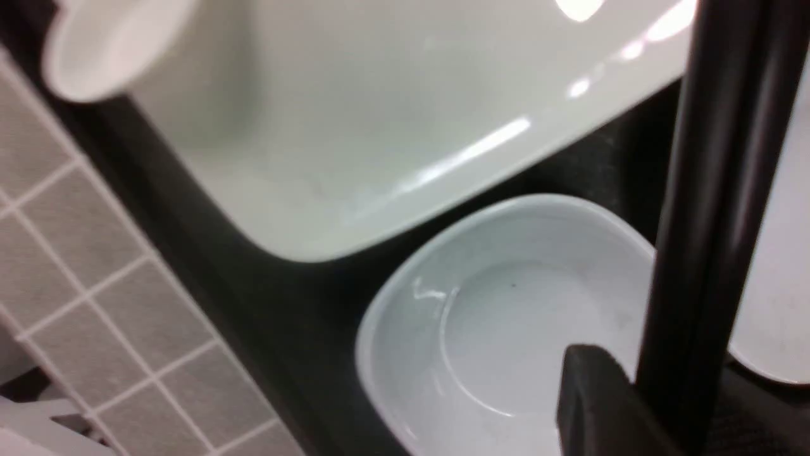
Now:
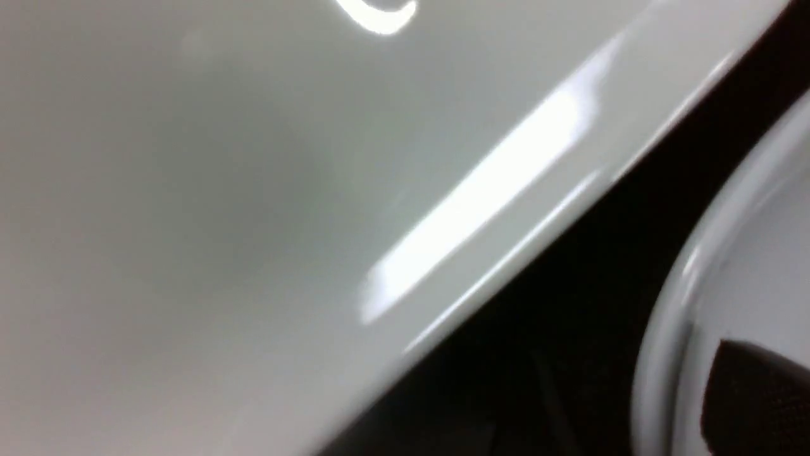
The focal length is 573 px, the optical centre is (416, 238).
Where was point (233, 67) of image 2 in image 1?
out of view
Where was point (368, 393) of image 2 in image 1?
[557, 148]
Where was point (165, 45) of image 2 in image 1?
out of view
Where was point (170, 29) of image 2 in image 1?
out of view
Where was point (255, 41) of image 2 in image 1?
out of view
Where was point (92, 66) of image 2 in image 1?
out of view
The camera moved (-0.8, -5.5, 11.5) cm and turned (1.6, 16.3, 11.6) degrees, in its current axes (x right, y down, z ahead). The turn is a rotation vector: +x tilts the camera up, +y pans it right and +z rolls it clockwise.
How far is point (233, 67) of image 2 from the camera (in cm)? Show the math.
Same point in image 1: out of view, so can't triangulate
Estimated depth ≈ 9.2 cm
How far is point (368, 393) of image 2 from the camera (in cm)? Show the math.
Same point in image 1: (557, 148)
Lens distortion: small
With the camera's turn undone = (557, 148) rotated by (-1.6, -16.3, -11.6) degrees = (373, 157)
Parallax in y = 157 − 393 = -236 px
Pixels from centre = 157 − 238 = -81 px
Depth = (focal length × move down − pixels from centre × move ahead) / parallax = (573 × (-5.5) − (-81) × 11.5) / (-236) = (-3151.5 − (-931.5)) / (-236) = -2220 / (-236) = 9.4 cm
